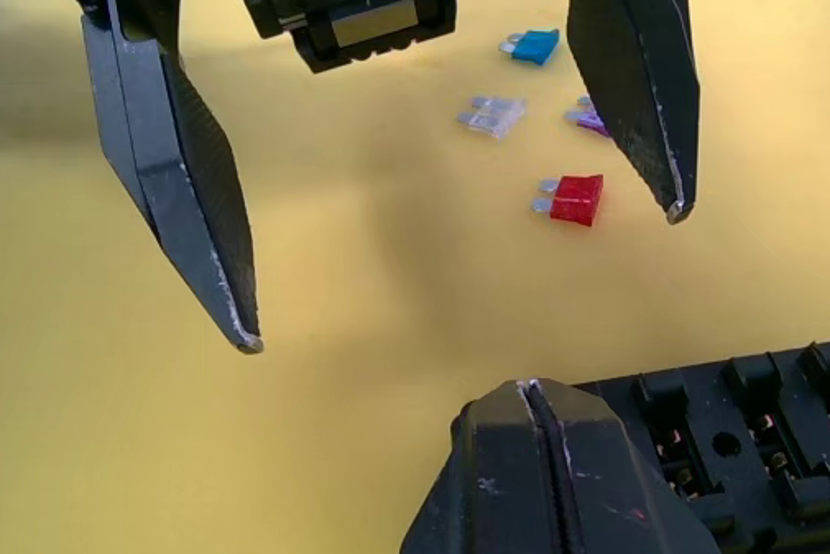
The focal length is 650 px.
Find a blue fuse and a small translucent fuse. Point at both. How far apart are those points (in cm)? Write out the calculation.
Blue fuse: at (531, 45), depth ~ 23.7 cm
Small translucent fuse: at (495, 114), depth ~ 22.2 cm
Offset in the image plane ~ 3.4 cm
Depth offset = 23.7 - 22.2 = 1.5 cm
Total distance = sqrt(offset in the image plane**2 + depth offset**2) = sqrt(3.4**2 + 1.5**2) = 3.7 cm
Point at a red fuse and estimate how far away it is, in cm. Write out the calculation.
Position in the image: (576, 193)
Edge pixels: (562, 219), (571, 177)
Size in the image = sqrt((571 - 562)**2 + (219 - 177)**2) = 43 px
Physical size ~ 1.3 cm
Depth = focal length * physical size / size in the image = 650 * 1.3 / 43 = 19.7 cm
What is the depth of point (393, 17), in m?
0.138
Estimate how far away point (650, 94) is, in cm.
11.2
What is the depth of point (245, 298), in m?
0.104
